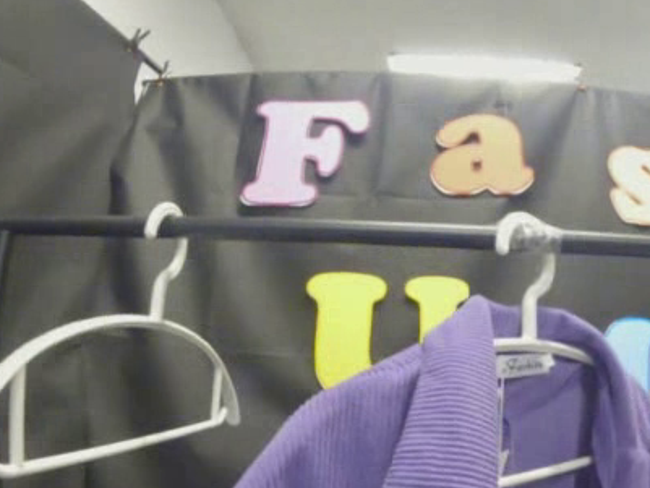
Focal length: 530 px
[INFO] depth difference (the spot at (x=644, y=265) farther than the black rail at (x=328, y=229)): 63.2 cm.
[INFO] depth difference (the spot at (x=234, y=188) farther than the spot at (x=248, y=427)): 20.5 cm.
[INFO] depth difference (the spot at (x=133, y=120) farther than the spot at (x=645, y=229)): 24.8 cm.
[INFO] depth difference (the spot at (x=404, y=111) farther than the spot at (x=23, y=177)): 26.8 cm.
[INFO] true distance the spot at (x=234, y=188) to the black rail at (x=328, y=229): 84.6 cm.
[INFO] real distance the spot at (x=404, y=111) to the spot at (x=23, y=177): 89.2 cm.
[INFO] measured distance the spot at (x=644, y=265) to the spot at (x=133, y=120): 133.4 cm.
